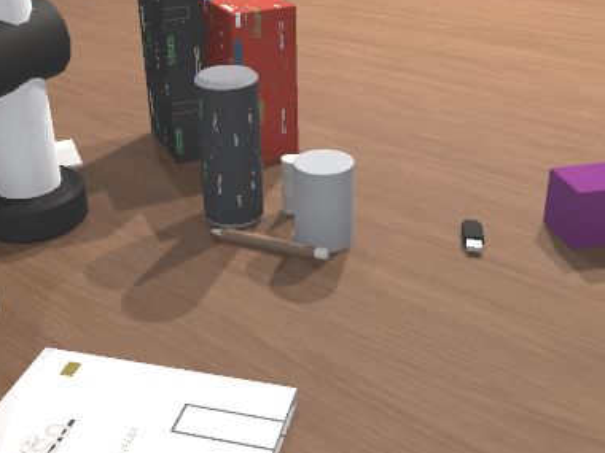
Checking: how far is the pen at (273, 243) from my camera right now? Report lengths in cm. Just the number.
Answer: 66
What's the as-the-crow-flies distance from the can at (230, 145) to the cylinder at (323, 199)? Report lengths in cm. Just the number.
Answer: 9
How far off is the book at (126, 449) from whoever took this picture? Report lengths in cm. Just the number.
Answer: 45
Depth estimate for the cylinder at (323, 199), please. Report lengths in cm. Just the number.
Answer: 63
